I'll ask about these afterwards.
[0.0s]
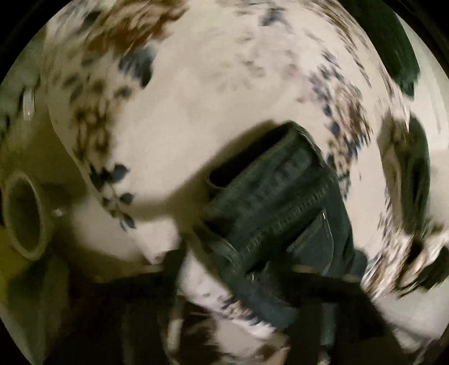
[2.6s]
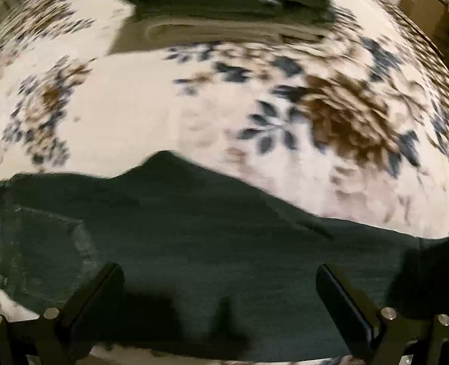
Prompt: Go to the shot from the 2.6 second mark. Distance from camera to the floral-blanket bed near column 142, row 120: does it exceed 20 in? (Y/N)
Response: N

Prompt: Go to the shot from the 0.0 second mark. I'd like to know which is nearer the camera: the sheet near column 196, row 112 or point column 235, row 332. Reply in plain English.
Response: The sheet near column 196, row 112 is nearer the lens.

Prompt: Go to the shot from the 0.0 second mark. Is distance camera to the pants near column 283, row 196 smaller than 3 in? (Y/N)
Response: N

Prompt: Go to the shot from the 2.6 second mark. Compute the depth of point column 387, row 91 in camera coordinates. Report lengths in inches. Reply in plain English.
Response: Approximately 11.3 in.

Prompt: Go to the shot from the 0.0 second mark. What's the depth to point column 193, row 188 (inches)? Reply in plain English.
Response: Looks like 7.0 in.

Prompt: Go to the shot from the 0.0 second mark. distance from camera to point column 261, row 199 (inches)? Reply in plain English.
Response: Roughly 6.7 in.

